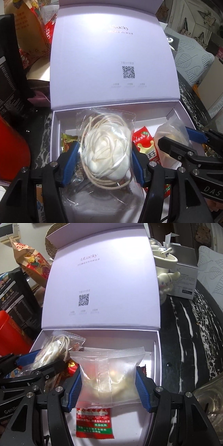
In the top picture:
What's the range from the camera to the pale lilac box at pixel (56, 123)? Use inches. Tell me briefly. -> Roughly 4.9in.
Estimate depth: pixel (147, 124). Use inches. Tell me briefly. -> Close to 7.8in.
please estimate depth for pixel (141, 131)
Use inches. Tell me briefly. -> 7.1in.
Determine whether pixel (179, 52) is positioned farther from the camera than pixel (117, 169). (yes/no) -> yes
